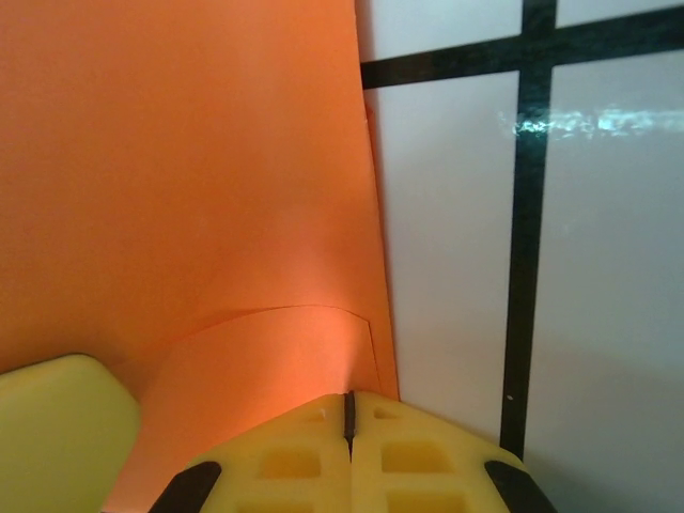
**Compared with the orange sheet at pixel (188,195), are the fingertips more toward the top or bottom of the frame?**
The fingertips are nearer the bottom of the frame than the orange sheet at pixel (188,195).

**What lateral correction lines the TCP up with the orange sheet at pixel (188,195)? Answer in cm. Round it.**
Around 3 centimetres left.

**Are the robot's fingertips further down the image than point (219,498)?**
No.

